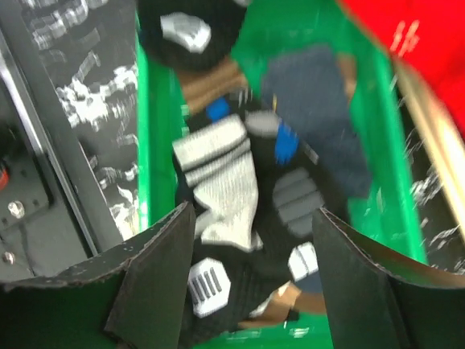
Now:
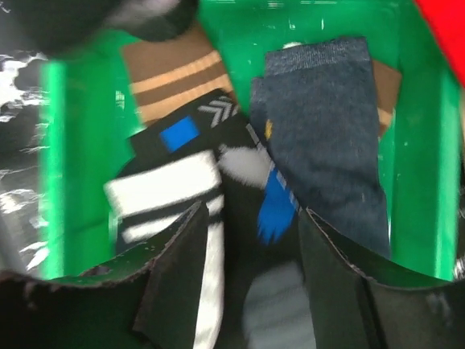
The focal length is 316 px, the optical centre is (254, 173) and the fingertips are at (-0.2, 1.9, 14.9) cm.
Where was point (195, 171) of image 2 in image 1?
[229, 127]
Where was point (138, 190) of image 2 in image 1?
[192, 147]
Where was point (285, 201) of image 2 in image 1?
[291, 137]
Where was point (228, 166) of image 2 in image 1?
[250, 123]
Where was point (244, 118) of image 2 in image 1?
[258, 98]
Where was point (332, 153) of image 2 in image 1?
[318, 109]
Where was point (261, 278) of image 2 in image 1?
[281, 179]
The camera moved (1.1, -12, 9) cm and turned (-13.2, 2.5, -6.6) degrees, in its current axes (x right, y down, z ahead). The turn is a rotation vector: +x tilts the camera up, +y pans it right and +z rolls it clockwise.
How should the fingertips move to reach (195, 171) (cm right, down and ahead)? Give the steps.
Same point in image 1: (229, 127)
Lens distortion: small
Corrected for the turn = (229, 127) rotated by (13.2, -2.5, 6.6) degrees = (223, 45)
Parallax in y = 45 - 171 = -126 px
Pixels from centre = 45 - 173 = -128 px
Depth = (focal length × move down - pixels from centre × move ahead) / parallax = (316 × (-12) - (-128) × 9) / (-126) = (-3792 - (-1152)) / (-126) = -2640 / (-126) = 21.0 cm
Right of the camera = (x - centre x) × depth / focal length = (195 - 254) × 21.0 / 316 = -3.9 cm
Down from the camera = (y - centre y) × depth / focal length = (171 - 173) × 21.0 / 316 = -0.1 cm
Offset = (right, down, depth) - fingertips = (-3.9, -0.1, 21.0) - (-0.2, 1.9, 14.9) = (-3.7, -2.0, 6.1) cm
Would closing now pinch that exact spot? no
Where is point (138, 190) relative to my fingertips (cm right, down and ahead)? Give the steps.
Same point in image 1: (192, 147)
Lens distortion: small
Corrected for the turn = (192, 147) rotated by (13.2, -2.5, 6.6) degrees = (182, 62)
Parallax in y = 62 - 190 = -128 px
Pixels from centre = 62 - 173 = -111 px
Depth = (focal length × move down - pixels from centre × move ahead) / parallax = (316 × (-12) - (-111) × 9) / (-128) = (-3792 - (-999)) / (-128) = -2793 / (-128) = 21.8 cm
Right of the camera = (x - centre x) × depth / focal length = (138 - 254) × 21.8 / 316 = -8.0 cm
Down from the camera = (y - centre y) × depth / focal length = (190 - 173) × 21.8 / 316 = 1.2 cm
Offset = (right, down, depth) - fingertips = (-8.0, 1.2, 21.8) - (-0.2, 1.9, 14.9) = (-7.8, -0.7, 6.9) cm
Would closing now pinch that exact spot? no
